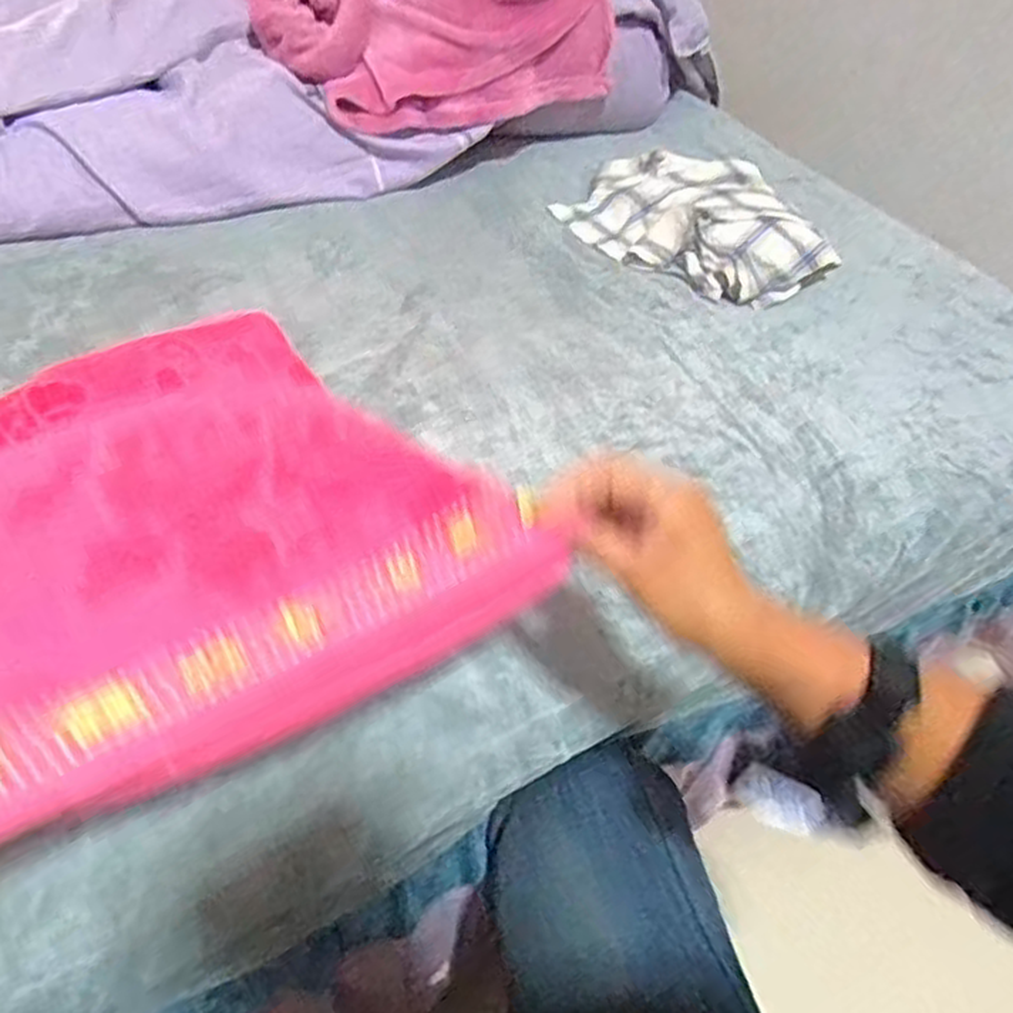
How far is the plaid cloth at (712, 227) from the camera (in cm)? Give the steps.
Endpoints: (602, 167), (838, 266)
Actual size ~ 29.3 cm
Apparent size = sqrt((838 - 602)**2 + (266 - 167)**2) = 256 px
Focal length ~ 820 px
Distance = focal length * actual size / apparent size = 820 * 29.3 / 256 = 93.9 cm
